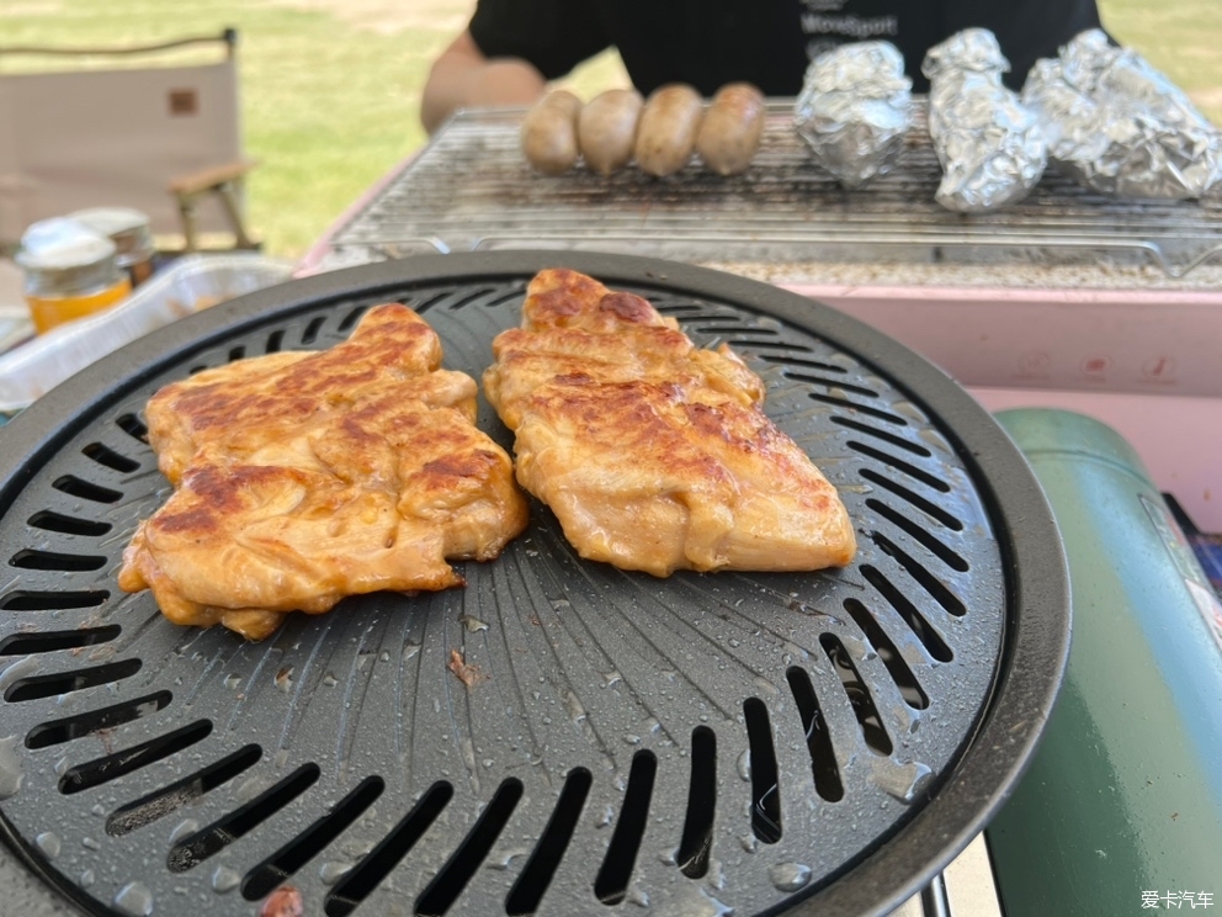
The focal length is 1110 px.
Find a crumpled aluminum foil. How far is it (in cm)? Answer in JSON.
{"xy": [981, 125], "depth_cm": 68.6}
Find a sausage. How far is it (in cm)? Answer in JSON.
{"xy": [732, 128], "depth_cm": 74.1}
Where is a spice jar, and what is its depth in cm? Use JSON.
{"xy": [68, 273], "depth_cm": 66.1}
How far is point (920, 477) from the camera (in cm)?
44.5
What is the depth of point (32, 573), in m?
0.41
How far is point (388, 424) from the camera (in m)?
0.43
